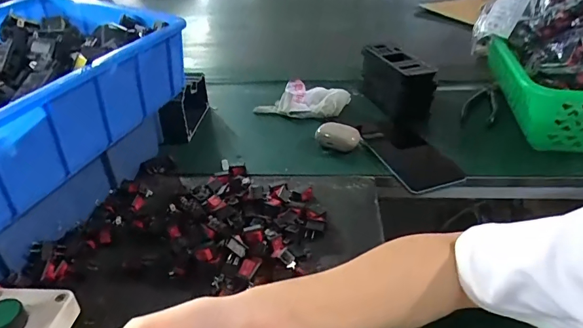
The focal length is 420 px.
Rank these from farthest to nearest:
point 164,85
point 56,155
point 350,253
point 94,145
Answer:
point 164,85
point 350,253
point 94,145
point 56,155

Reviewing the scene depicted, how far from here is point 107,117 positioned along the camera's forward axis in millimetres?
386

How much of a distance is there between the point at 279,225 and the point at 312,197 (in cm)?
6.9

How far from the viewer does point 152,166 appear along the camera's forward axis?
52.2 centimetres

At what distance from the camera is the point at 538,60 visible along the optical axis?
554 mm

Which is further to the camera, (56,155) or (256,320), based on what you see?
(56,155)

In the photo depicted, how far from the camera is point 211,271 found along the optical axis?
1.241 feet

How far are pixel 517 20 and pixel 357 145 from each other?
296 millimetres

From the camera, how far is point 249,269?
36.2 centimetres

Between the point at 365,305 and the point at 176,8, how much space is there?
138.2 centimetres

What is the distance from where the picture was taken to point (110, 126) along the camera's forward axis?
0.392m

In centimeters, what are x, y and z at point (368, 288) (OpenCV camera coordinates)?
(5.5, 9.0, 29.9)

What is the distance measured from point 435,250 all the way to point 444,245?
16 mm

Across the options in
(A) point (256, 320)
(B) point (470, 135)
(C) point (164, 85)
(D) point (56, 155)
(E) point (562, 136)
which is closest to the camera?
(A) point (256, 320)

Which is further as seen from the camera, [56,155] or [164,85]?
[164,85]

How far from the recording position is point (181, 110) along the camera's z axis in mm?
557

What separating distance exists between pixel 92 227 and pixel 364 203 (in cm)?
29.2

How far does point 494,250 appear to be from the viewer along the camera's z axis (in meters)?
0.319

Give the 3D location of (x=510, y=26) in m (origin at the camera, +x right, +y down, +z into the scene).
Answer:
(0.316, -0.198, 0.599)

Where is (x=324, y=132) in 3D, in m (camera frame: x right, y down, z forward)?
(0.045, -0.043, 0.564)

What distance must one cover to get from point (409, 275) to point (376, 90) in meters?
0.443

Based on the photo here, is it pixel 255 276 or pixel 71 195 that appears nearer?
pixel 255 276

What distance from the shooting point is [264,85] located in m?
0.738
